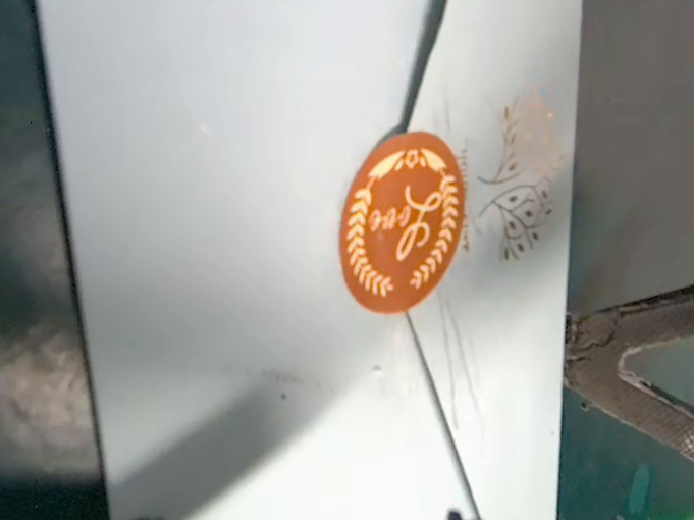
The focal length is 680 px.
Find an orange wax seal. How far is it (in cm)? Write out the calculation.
Pixel: (406, 196)
Edges: (376, 311), (427, 133)
Size in pixels = sqrt((427 - 376)^2 + (311 - 133)^2) = 185 px
Physical size ≈ 3.0 cm
Distance = focal length * physical size / size in pixels = 680 * 3.0 / 185 = 11.0 cm
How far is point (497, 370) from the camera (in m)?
0.147
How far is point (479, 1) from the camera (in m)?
0.121
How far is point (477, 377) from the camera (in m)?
0.142
